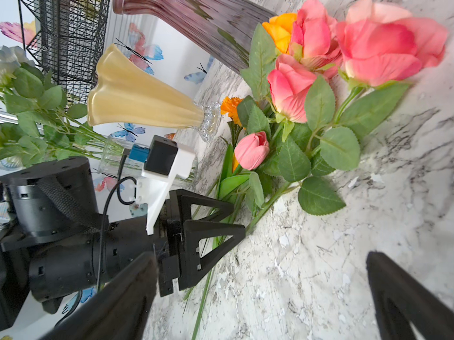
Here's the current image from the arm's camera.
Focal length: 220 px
(1) If the yellow vase at [129, 97] were moved halfway toward the purple vase at [216, 18], would it then be left of the purple vase at [216, 18] in the camera's view?
A. no B. yes
Solution: B. yes
(2) If this photo were turned upside down, which would then appear higher in it: the yellow vase at [129, 97] or the green stem at [279, 193]?
A. the yellow vase B. the green stem
Solution: B. the green stem
(3) To slide the yellow vase at [129, 97] horizontally in the image until it touches the green stem at [279, 193], which way does the yellow vase at [129, 97] move, left or right?
A. left B. right
Solution: B. right
(4) When a scanner sweeps this picture from top to bottom, does it reach the green stem at [279, 193] later than the yellow vase at [129, 97]?
A. yes B. no
Solution: A. yes
